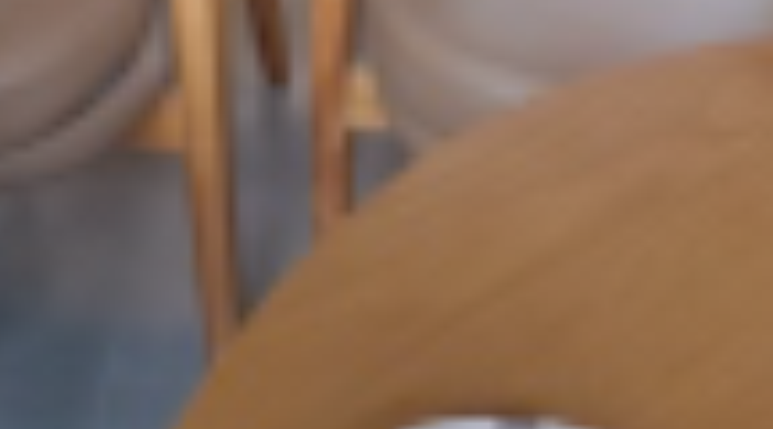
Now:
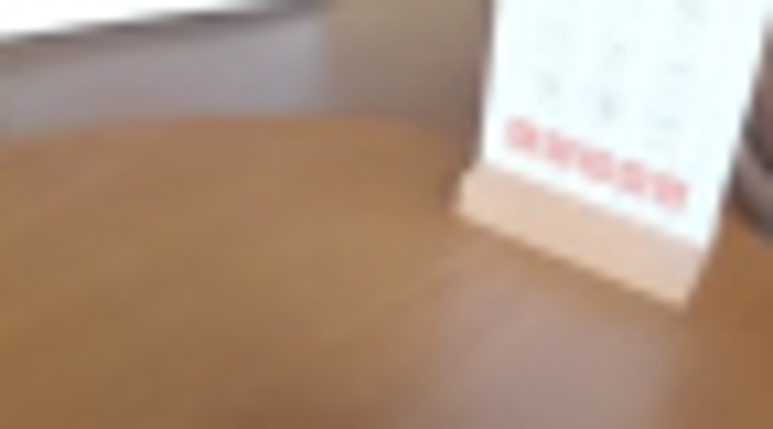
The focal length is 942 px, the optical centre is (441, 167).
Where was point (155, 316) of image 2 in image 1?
out of view
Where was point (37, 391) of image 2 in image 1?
out of view
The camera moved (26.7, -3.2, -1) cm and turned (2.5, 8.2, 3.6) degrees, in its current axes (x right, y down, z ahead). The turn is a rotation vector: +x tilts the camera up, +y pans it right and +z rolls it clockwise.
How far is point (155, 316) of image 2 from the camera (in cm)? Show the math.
In image 1: out of view, so can't triangulate
Estimated depth ≈ 33.6 cm
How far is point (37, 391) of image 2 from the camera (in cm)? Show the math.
In image 1: out of view, so can't triangulate
Estimated depth ≈ 29.9 cm
